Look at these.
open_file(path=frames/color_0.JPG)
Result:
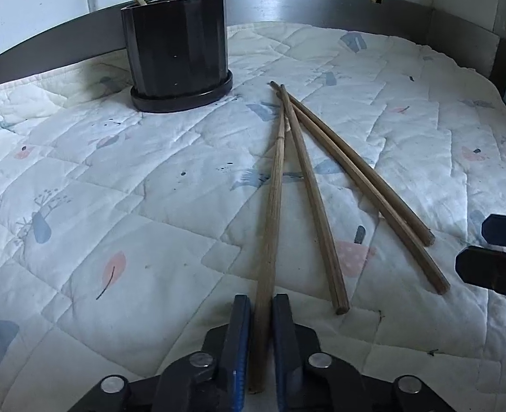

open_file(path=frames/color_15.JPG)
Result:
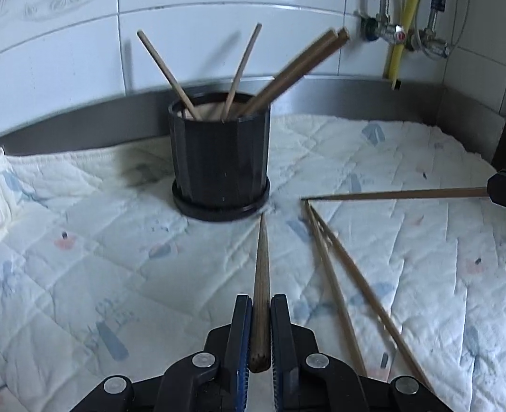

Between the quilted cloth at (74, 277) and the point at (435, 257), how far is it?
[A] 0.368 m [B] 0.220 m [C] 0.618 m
[A] 0.368 m
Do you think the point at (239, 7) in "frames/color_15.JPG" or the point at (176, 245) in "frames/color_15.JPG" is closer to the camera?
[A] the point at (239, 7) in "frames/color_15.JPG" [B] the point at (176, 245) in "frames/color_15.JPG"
[B] the point at (176, 245) in "frames/color_15.JPG"
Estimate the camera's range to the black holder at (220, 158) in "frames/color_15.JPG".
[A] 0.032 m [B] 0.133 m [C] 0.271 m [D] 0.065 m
[C] 0.271 m
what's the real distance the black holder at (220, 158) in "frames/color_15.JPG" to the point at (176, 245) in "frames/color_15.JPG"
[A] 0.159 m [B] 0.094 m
[B] 0.094 m
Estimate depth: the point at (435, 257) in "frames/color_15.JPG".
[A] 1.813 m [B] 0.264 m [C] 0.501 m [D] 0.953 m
[B] 0.264 m
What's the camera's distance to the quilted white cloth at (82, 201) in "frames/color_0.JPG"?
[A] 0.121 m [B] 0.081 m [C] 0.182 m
[C] 0.182 m
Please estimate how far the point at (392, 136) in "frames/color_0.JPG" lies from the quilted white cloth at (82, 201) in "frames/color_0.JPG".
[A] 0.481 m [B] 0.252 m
[B] 0.252 m
